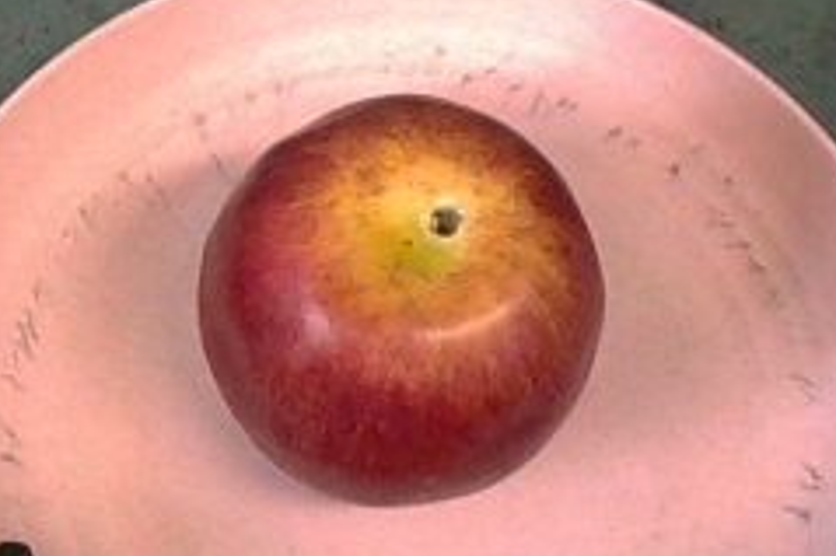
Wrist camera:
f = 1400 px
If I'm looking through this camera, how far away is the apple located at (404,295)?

9.6 inches.

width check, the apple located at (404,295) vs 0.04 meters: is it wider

yes

